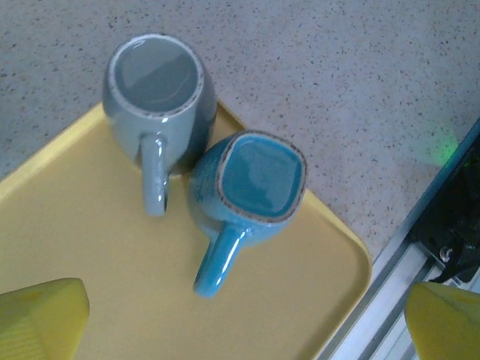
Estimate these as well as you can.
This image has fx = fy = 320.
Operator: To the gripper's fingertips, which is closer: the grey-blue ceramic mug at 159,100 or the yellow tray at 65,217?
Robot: the grey-blue ceramic mug
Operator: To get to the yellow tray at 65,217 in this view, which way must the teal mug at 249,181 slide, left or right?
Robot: left
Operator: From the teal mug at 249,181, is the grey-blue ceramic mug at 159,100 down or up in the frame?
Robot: up
